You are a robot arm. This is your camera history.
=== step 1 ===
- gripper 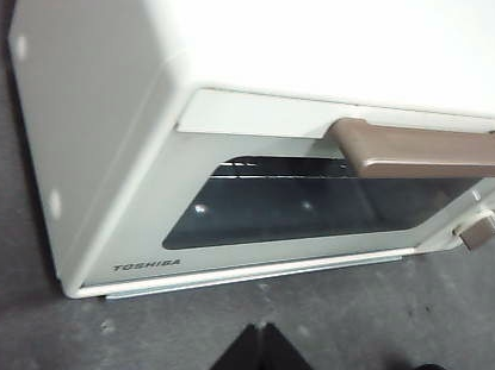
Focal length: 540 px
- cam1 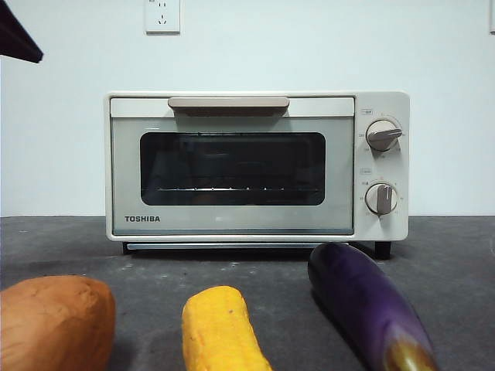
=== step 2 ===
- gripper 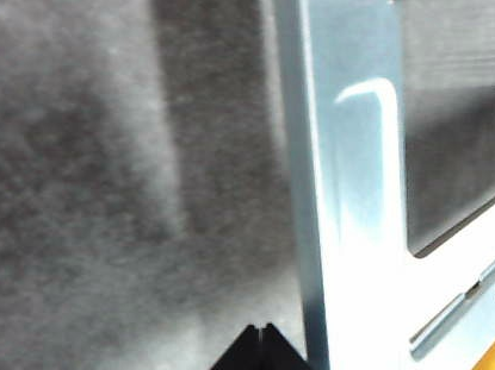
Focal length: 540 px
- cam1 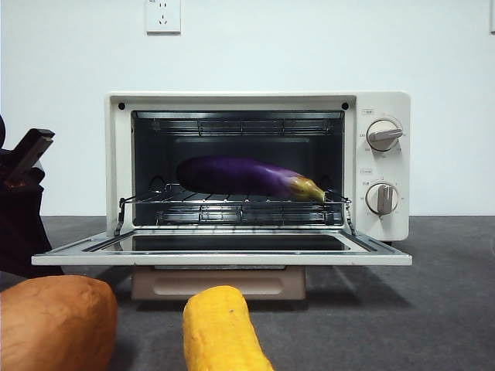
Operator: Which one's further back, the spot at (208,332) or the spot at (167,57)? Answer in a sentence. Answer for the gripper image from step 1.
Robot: The spot at (208,332), it's more distant.
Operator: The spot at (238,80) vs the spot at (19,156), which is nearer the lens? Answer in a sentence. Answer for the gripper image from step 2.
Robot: The spot at (19,156) is nearer the lens.
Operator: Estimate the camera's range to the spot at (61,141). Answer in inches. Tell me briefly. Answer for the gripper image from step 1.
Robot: Estimated at 11.6 in.
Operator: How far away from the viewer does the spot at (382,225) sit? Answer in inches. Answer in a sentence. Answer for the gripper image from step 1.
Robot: It's 15.9 in away.
